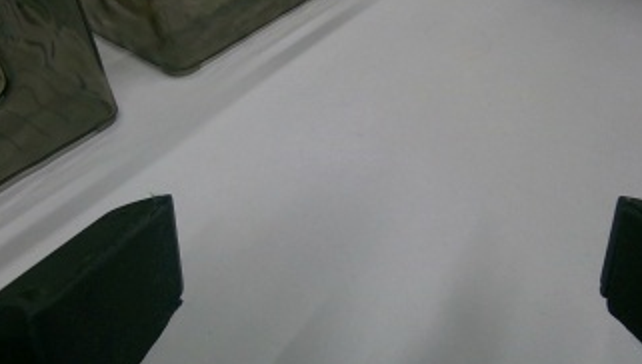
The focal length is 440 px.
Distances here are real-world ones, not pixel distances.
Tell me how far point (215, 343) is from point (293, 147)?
0.09 meters

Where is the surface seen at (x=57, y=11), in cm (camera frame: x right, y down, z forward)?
(-9.0, -5.8, 15.4)

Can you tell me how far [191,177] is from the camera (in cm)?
17.7

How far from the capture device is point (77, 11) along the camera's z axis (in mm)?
159

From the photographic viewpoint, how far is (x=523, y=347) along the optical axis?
133mm

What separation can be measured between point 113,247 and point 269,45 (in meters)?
0.19

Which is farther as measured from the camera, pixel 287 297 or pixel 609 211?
pixel 609 211

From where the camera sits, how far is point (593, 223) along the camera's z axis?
167 mm

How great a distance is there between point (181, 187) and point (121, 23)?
0.319 feet

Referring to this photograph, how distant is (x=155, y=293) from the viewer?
3.21 inches

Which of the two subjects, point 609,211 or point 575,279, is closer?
point 575,279

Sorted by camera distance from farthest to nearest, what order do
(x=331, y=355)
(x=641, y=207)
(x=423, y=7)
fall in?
(x=423, y=7)
(x=331, y=355)
(x=641, y=207)

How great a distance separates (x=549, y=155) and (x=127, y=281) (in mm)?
184

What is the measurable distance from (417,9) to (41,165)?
0.23 meters

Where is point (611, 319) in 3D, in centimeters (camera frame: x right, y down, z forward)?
(9.8, 4.6, 13.9)

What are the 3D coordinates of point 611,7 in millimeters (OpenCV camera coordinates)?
(210, -127, 298)

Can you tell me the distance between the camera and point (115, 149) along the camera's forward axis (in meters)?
0.19

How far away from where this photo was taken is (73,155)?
18.3 cm

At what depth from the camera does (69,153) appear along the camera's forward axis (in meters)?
0.18

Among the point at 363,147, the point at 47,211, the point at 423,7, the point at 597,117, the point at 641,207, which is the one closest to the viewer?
the point at 641,207

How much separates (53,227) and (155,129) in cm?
5.8

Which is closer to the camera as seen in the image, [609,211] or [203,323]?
[203,323]

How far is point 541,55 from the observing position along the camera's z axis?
252 mm
